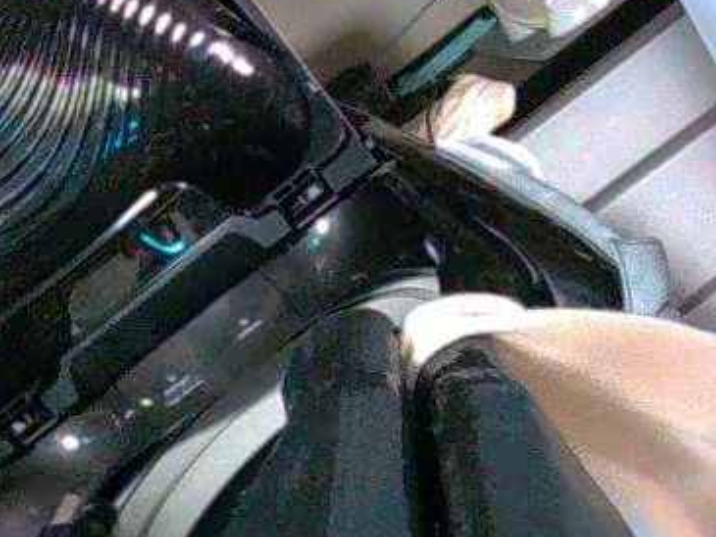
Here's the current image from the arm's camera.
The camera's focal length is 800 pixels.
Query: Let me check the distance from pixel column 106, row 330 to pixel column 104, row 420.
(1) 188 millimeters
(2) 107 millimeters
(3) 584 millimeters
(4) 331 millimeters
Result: 2
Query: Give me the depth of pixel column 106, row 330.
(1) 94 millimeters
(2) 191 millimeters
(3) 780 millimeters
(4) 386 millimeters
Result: 3
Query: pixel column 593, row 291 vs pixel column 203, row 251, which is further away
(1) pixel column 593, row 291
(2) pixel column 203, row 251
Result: 2
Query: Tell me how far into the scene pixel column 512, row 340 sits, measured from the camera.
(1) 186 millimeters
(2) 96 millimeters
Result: 2
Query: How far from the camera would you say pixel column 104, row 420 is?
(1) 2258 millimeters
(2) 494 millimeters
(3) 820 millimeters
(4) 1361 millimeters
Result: 3
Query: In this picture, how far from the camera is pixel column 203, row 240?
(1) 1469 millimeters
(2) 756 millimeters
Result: 2
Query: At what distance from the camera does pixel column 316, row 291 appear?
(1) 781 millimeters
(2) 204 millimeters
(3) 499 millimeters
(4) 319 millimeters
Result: 1
